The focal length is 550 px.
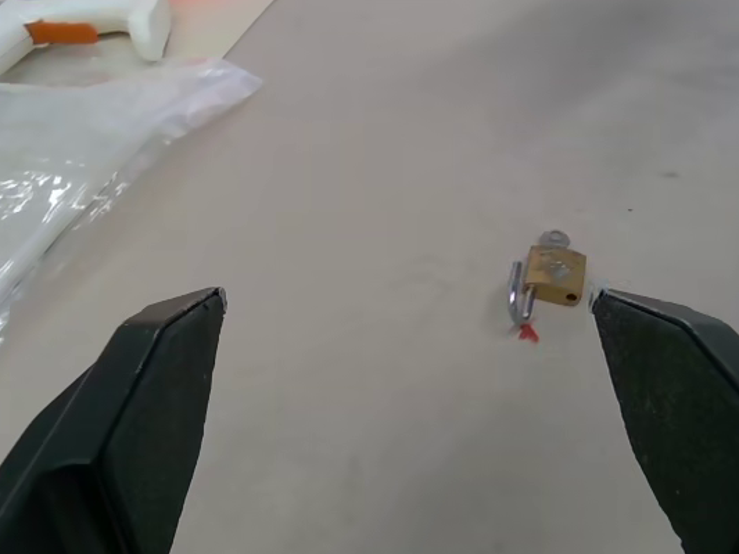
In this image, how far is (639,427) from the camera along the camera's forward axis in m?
0.087

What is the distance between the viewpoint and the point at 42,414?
6.4 cm

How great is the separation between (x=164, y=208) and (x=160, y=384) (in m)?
0.204

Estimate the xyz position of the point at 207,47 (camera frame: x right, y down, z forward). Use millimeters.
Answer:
(-105, -149, 353)

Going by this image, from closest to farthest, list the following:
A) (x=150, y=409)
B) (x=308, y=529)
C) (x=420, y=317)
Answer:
(x=150, y=409) → (x=308, y=529) → (x=420, y=317)

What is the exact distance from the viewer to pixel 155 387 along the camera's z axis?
7.0 cm

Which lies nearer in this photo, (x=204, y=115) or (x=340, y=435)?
(x=340, y=435)

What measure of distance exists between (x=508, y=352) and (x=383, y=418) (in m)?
0.054

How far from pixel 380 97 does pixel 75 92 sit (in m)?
0.165

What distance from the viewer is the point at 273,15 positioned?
1.241ft

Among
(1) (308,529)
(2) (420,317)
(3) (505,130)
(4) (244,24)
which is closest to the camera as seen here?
(1) (308,529)

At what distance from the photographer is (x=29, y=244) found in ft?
0.725

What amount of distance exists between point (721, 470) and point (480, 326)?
0.476 ft

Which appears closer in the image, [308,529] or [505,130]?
[308,529]

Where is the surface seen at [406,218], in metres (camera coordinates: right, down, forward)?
(0.017, -0.027, 0.251)

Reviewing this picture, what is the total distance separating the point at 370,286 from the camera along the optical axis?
226mm

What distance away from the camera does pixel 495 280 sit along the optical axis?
0.228 meters

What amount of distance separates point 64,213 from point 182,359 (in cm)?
18.9

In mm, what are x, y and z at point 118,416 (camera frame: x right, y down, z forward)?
(-29, 16, 62)

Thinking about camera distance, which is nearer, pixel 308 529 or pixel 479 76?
pixel 308 529

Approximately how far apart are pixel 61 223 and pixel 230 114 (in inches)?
4.51

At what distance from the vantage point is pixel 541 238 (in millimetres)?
242

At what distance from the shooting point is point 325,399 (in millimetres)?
193
